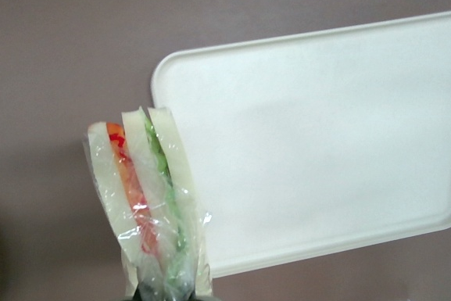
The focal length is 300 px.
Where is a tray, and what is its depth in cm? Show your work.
Location: (320, 134)
Opposite edges: (301, 34), (333, 252)
Span in pixels = sqrt((333 - 301)^2 + (252 - 34)^2) = 220 px
Actual span: about 27.1 cm
Distance = focal length * actual span / span in pixels = 300 * 27.1 / 220 = 37.0 cm
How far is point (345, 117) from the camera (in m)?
0.35
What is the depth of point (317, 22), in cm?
32.1
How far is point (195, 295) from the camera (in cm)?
12.7
